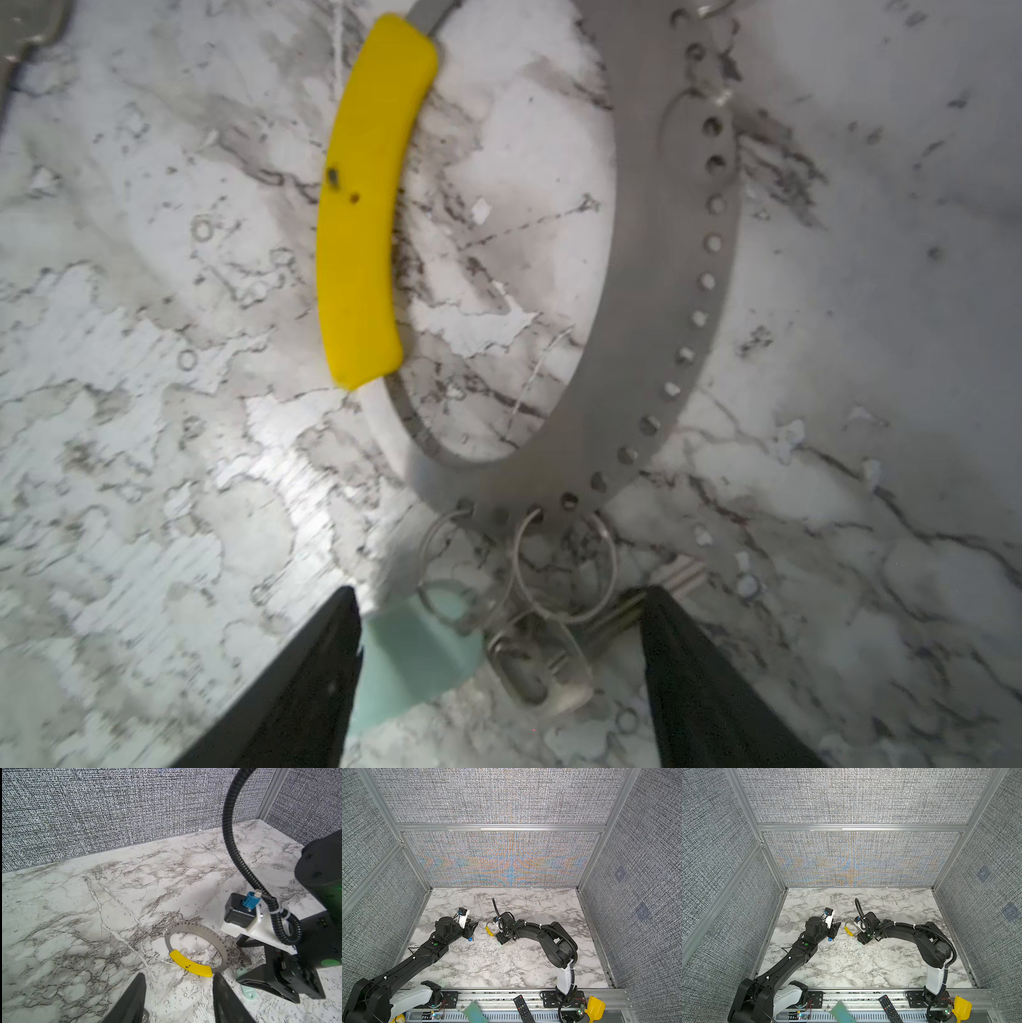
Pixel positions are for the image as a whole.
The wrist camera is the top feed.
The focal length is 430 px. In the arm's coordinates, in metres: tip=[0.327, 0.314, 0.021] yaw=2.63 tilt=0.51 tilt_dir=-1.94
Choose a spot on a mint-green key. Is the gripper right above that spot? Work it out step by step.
Mint-green key: pixel (413, 652)
Going straight down, the gripper lands at: (500, 597)
Error right in the image ≈ -0.021 m
Error up in the image ≈ -0.013 m
Image right, in the arm's axes = (cos(yaw), sin(yaw)) = (cos(2.63), sin(2.63)) = (-0.872, 0.490)
Image up, in the arm's axes = (-sin(yaw), cos(yaw)) = (-0.490, -0.872)
Move = error right × image right + error up × image up = -0.021 × (-0.872, 0.490) + (-0.013) × (-0.490, -0.872) = (0.025, 0.001) m
Target = tip + move = (0.327, 0.314) + (0.025, 0.001) = (0.352, 0.315) m
Length of the move = √(0.025² + 0.001²) = 0.025 m
Lined up (within 0.02 m)? 0.025 ≥ 0.02, so no
